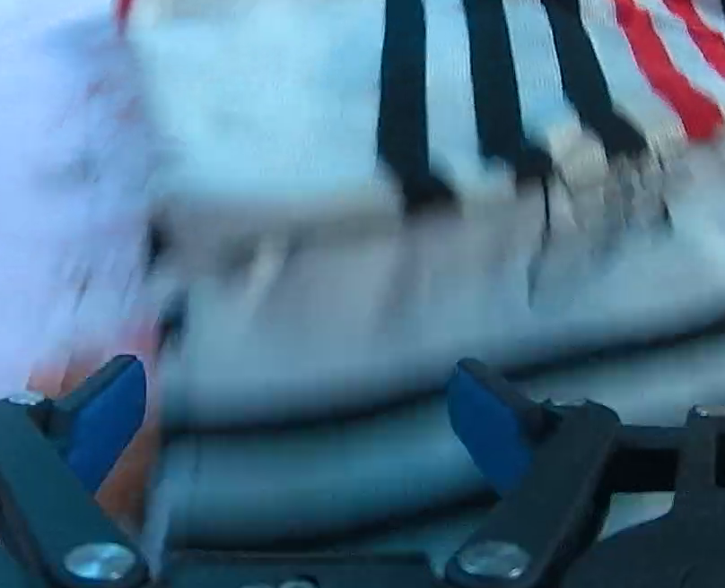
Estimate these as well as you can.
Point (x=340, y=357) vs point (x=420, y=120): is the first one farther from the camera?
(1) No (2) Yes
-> 1
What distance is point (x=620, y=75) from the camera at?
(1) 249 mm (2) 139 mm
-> 1
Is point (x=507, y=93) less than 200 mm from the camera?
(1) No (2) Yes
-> 1
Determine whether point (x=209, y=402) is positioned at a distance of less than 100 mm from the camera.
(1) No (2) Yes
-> 1
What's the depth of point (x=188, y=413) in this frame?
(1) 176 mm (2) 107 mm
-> 1
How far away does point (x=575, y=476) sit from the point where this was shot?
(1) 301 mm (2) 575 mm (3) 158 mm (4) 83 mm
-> 4
